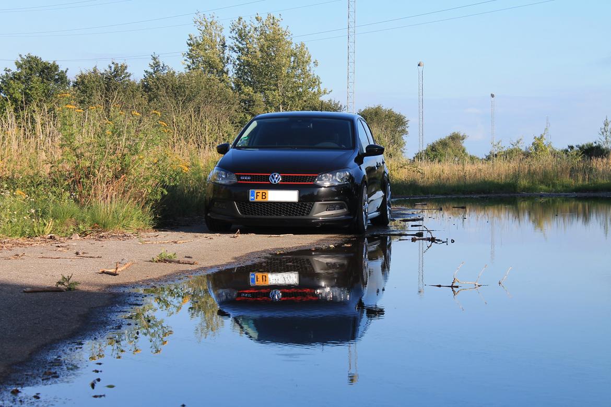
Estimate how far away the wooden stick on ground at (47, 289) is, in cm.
634.4
